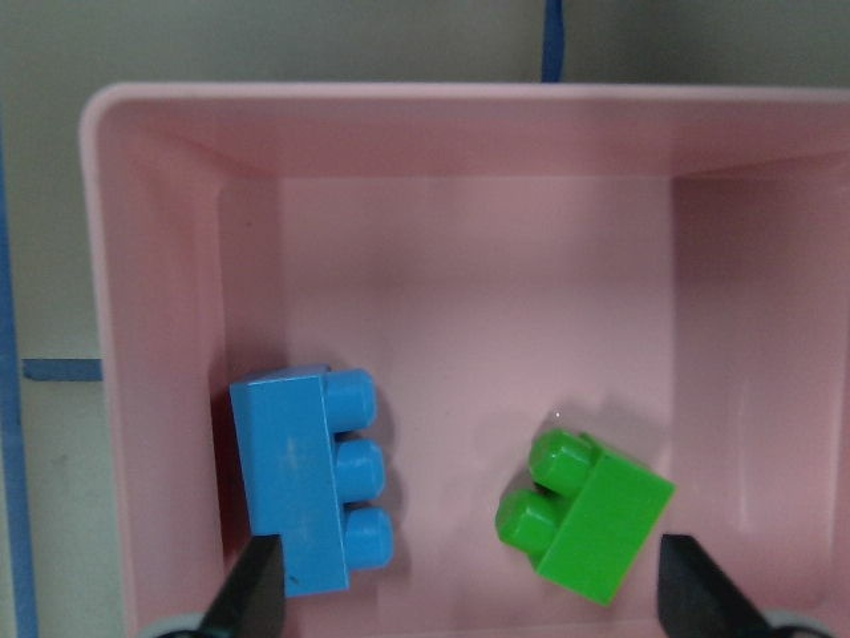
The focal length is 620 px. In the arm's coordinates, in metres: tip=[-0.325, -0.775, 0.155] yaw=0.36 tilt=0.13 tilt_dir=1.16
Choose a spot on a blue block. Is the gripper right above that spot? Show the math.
Blue block: pixel (306, 475)
Spot straight below the gripper: (429, 427)
Offset right in the image ≈ -0.058 m
Offset up in the image ≈ -0.011 m
Image right, in the arm's axes = (cos(yaw), sin(yaw)) = (cos(0.36), sin(0.36)) = (0.936, 0.352)
Image up, in the arm's axes = (-sin(yaw), cos(yaw)) = (-0.352, 0.936)
Move = offset right × image right + offset up × image up = -0.058 × (0.936, 0.352) + (-0.011) × (-0.352, 0.936) = (-0.050, -0.031) m
New position = tip + move = (-0.325, -0.775) + (-0.050, -0.031) = (-0.375, -0.806) m
Distance to move = √((-0.050)² + (-0.031)²) = 0.059 m
Lined up (within 0.02 m)? 0.059 ≥ 0.02, so no
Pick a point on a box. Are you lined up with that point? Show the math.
Box: pixel (615, 262)
Spot straight below the gripper: (429, 427)
Offset right in the image ≈ 0.097 m
Offset up in the image ≈ 0.083 m
Image right, in the arm's axes = (cos(yaw), sin(yaw)) = (cos(0.36), sin(0.36)) = (0.936, 0.352)
Image up, in the arm's axes = (-sin(yaw), cos(yaw)) = (-0.352, 0.936)
Move = offset right × image right + offset up × image up = 0.097 × (0.936, 0.352) + 0.083 × (-0.352, 0.936) = (0.062, 0.112) m
New position = tip + move = (-0.325, -0.775) + (0.062, 0.112) = (-0.263, -0.663) m
Distance to move = √(0.062² + 0.112²) = 0.128 m
Lined up (within 0.02 m)? 0.128 ≥ 0.02, so no
